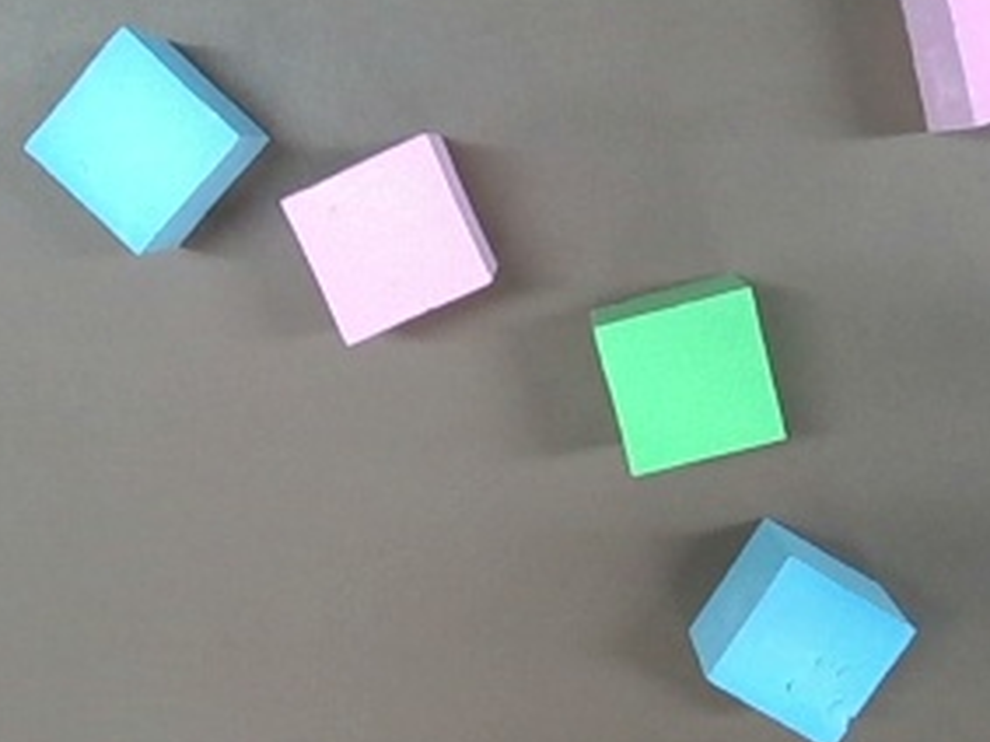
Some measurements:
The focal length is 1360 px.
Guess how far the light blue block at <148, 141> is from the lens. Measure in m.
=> Roughly 0.506 metres from the viewpoint.
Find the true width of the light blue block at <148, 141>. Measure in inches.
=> It measures about 2.6 inches.
